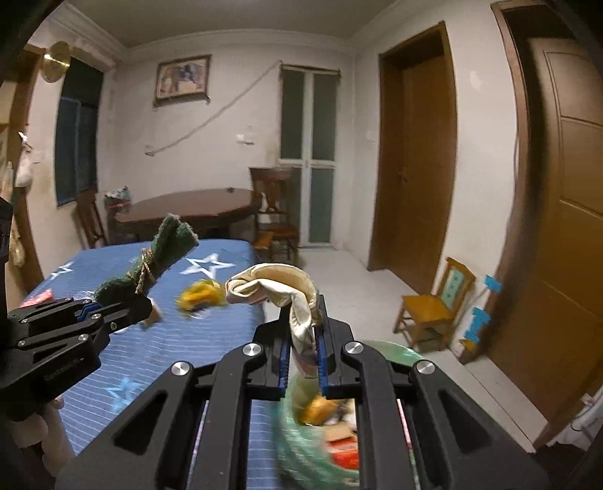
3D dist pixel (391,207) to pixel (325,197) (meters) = 0.8
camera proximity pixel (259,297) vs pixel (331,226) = pixel (259,297)
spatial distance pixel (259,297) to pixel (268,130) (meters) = 2.3
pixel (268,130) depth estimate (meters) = 2.0
